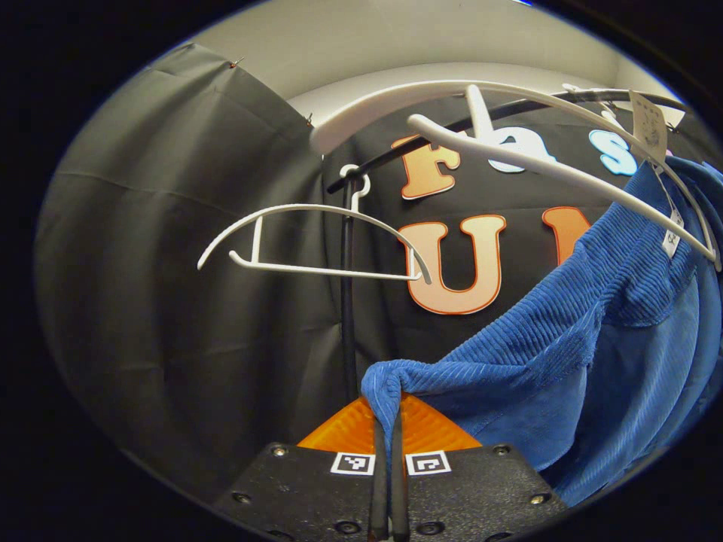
front-most of the black upright pole at (346, 302), point (269, 396) = The black upright pole at (346, 302)
front-most of point (298, 400), point (215, 282) = Point (215, 282)
nearer to lens (point (533, 181) / point (334, 251)) = Point (533, 181)
viewer distance to point (367, 327) = 79.5 cm
point (211, 214) depth estimate = 45.8 cm
3D distance between the black upright pole at (346, 302) and point (533, 181) = 64.6 cm
